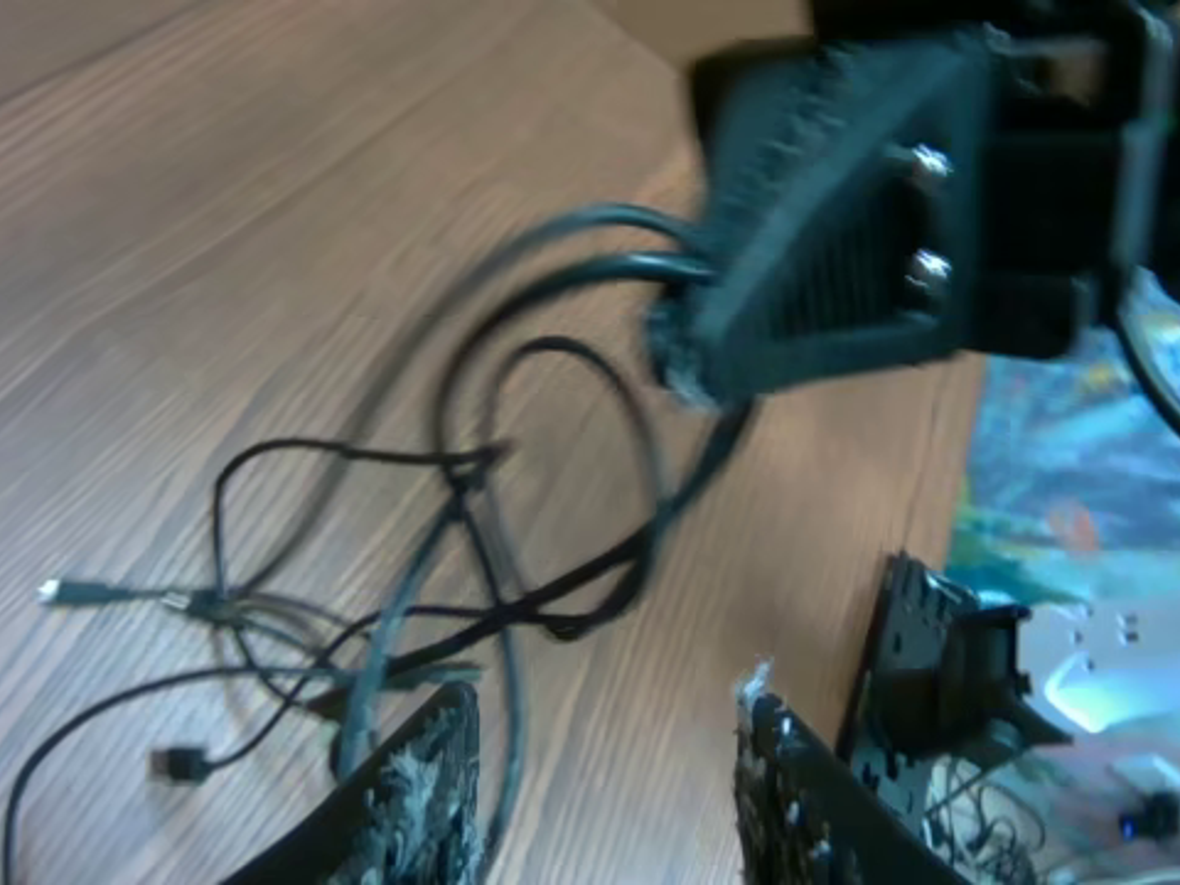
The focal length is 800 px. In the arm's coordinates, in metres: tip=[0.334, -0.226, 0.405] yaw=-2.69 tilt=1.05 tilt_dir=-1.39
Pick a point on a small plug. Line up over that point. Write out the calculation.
Small plug: at (178, 763)
Where the gripper would land: (283, 864)
Error right in the image ≈ -0.063 m
Error up in the image ≈ 0.045 m
Image right, in the arm's axes = (cos(yaw), sin(yaw)) = (cos(-2.69), sin(-2.69)) = (-0.900, -0.436)
Image up, in the arm's axes = (-sin(yaw), cos(yaw)) = (0.436, -0.900)
Move = error right · image right + error up · image up = -0.063 · (-0.900, -0.436) + 0.045 · (0.436, -0.900) = (0.076, -0.013) m
Goal = tip + move = (0.334, -0.226) + (0.076, -0.013) = (0.410, -0.239) m
Distance to move = √(0.076² + (-0.013)²) = 0.077 m
Lined up before moving (within 0.02 m)? 0.077 ≥ 0.02, so no
